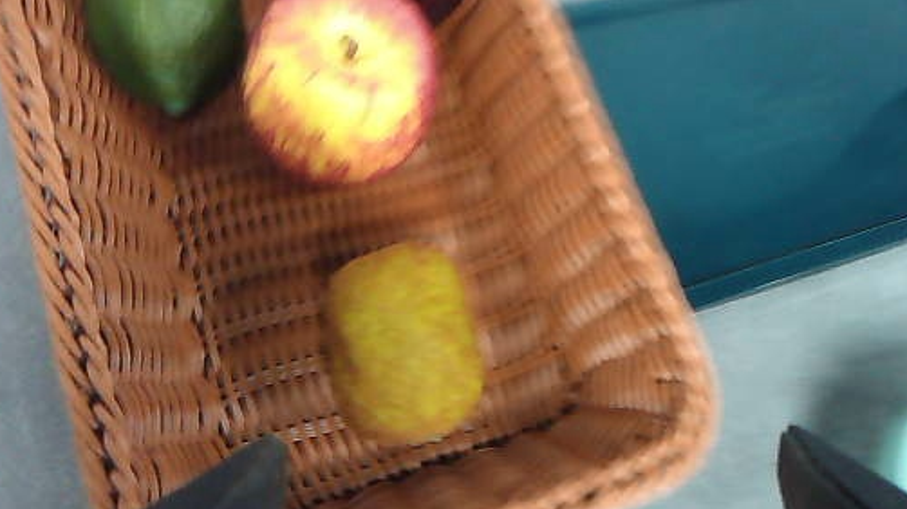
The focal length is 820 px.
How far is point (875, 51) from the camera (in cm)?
44.2
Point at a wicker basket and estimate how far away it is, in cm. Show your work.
Position in the image: (640, 293)
Opposite edges: (41, 288), (586, 74)
Apparent size = sqrt((586 - 41)**2 + (288 - 74)**2) = 586 px
Real size ~ 20.0 cm
Distance from the camera = focal length * real size / apparent size = 820 * 20.0 / 586 = 28.0 cm
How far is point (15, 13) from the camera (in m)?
0.276
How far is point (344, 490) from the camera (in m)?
0.299
